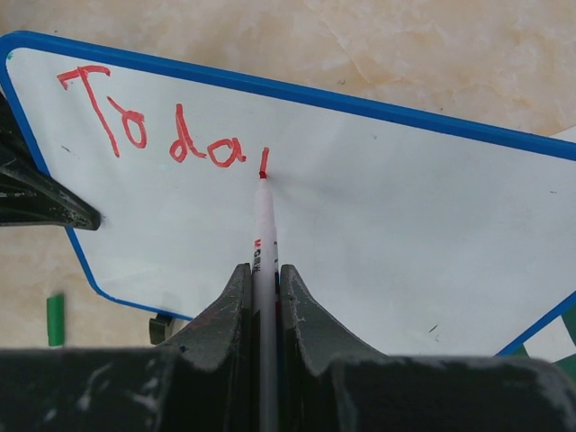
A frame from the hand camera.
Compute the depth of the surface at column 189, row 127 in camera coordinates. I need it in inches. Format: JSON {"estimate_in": 6.8}
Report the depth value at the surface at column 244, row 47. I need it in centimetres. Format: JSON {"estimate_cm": 33.7}
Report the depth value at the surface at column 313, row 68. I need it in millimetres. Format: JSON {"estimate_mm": 333}
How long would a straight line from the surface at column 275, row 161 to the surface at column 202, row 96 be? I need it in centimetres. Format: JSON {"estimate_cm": 4.2}
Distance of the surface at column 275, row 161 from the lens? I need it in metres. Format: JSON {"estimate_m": 0.176}
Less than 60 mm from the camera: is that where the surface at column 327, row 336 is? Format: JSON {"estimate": false}
